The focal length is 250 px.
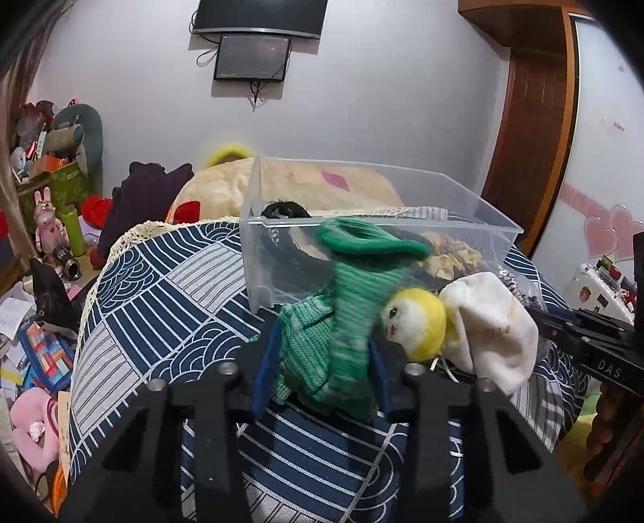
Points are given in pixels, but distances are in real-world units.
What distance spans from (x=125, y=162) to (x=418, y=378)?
1.75 meters

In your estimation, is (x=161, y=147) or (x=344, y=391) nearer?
(x=344, y=391)

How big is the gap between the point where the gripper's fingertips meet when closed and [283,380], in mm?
37

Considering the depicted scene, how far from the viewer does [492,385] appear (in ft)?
0.20

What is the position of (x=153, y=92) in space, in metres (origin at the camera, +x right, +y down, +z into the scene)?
(-0.977, -0.973, 0.927)

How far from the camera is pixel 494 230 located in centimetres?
17.6

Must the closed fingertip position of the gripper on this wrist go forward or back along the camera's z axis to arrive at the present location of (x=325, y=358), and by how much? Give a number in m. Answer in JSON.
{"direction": "back", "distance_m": 0.024}

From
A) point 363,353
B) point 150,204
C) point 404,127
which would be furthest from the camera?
point 404,127

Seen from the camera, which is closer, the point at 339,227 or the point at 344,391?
the point at 344,391

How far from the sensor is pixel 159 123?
1.06 m

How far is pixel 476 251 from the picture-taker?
18.9 cm

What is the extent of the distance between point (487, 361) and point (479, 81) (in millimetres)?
2385

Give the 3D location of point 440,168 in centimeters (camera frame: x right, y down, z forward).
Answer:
(98.1, -76.4, 178.9)

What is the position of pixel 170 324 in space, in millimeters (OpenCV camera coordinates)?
(-117, 49, 159)

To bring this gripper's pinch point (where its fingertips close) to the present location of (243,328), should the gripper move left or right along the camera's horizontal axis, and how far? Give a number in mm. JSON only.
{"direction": "left", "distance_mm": 56}

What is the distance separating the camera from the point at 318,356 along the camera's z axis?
108 millimetres

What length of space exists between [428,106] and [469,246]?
1.82 metres

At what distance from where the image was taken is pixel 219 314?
0.572ft

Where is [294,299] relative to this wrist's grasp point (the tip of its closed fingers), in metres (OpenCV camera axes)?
(-0.021, -0.006, 0.050)

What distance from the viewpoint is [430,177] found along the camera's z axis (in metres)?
0.31

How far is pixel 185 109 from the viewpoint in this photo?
1069 mm

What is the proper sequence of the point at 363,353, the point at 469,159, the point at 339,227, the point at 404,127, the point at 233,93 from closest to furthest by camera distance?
the point at 363,353 < the point at 339,227 < the point at 233,93 < the point at 404,127 < the point at 469,159

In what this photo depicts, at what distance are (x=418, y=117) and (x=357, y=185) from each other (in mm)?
1650

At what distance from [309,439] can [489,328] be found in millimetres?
122

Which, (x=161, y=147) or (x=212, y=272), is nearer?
(x=212, y=272)

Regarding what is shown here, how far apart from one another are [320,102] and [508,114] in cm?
173.3

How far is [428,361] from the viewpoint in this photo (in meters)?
0.14
